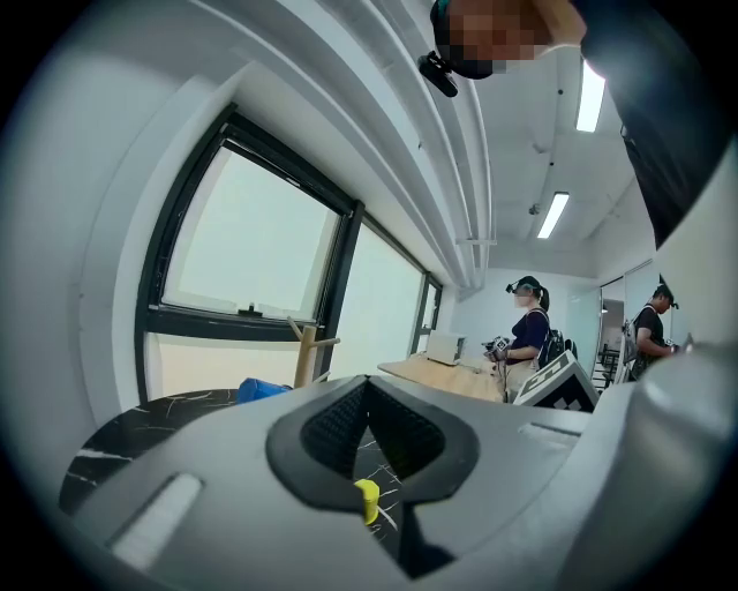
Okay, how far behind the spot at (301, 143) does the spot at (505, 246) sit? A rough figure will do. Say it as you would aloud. Two hundred seventy-three centimetres.
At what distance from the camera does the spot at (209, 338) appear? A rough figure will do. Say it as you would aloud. Fifty-four centimetres.
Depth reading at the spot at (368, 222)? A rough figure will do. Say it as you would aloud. One hundred thirty centimetres.
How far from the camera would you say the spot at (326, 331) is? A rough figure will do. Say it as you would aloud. One hundred one centimetres.
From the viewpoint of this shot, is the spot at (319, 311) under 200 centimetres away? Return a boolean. True
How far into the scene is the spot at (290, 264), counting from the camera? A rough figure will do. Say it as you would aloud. Eighty-nine centimetres.
